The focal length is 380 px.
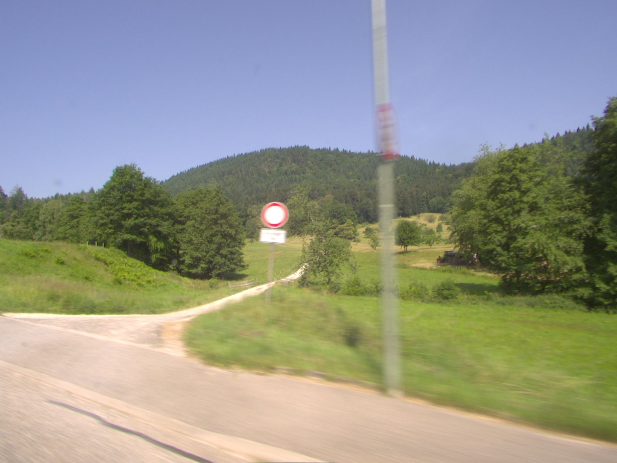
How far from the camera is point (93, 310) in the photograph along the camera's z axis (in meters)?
11.0

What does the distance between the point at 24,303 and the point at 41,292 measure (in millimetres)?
1139

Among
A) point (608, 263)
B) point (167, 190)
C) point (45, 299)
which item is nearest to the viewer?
point (45, 299)

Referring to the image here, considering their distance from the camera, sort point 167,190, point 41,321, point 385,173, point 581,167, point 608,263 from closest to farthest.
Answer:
1. point 385,173
2. point 41,321
3. point 608,263
4. point 581,167
5. point 167,190

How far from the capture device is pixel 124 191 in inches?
2548

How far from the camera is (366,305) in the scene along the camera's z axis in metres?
34.5

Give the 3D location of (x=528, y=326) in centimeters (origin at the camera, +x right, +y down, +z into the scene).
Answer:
(1210, 508, 2144)

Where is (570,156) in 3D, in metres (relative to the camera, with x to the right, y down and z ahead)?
(23.28, -6.40, 34.93)

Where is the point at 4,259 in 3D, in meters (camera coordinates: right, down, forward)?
(-18.98, 1.68, 22.70)

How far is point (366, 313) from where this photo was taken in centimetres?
2782

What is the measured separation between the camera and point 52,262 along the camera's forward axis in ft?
90.3

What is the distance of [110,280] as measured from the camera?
3002 centimetres

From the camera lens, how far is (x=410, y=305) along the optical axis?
3529cm

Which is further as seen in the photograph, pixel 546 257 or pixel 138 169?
pixel 138 169

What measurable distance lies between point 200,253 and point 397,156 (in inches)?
2991

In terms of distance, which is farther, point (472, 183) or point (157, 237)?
point (157, 237)

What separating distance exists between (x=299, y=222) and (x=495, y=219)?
23409 mm

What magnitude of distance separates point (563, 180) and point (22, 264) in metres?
42.7

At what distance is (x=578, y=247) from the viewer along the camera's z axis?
32.8m

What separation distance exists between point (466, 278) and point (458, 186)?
58.9ft

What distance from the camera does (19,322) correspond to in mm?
7180

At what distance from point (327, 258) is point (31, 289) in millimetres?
39406
